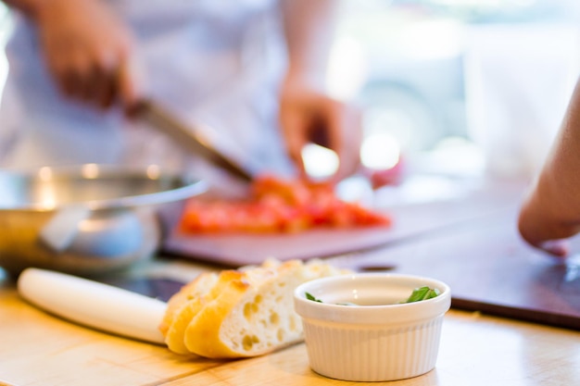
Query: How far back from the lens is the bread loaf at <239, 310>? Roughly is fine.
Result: 0.79 m
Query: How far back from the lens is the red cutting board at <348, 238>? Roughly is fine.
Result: 1.11 m
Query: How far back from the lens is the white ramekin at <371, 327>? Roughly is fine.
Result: 0.74 m
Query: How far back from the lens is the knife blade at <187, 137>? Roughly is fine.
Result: 1.24 m
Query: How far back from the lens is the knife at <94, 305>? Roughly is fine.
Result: 0.86 m
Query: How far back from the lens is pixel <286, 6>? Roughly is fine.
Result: 1.53 m
